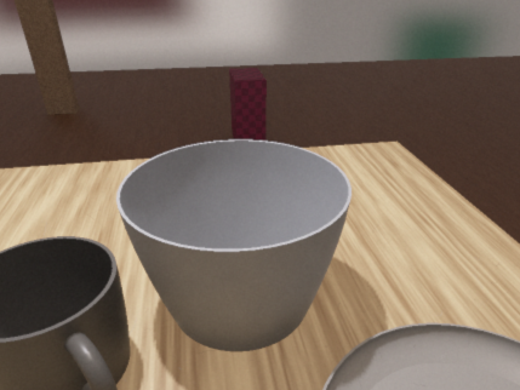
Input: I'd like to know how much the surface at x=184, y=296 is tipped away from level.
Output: 78°
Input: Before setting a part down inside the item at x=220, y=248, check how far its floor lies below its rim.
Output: 9.0 cm
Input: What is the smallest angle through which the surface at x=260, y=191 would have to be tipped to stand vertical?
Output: 12°
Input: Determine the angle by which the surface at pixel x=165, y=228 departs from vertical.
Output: 13°
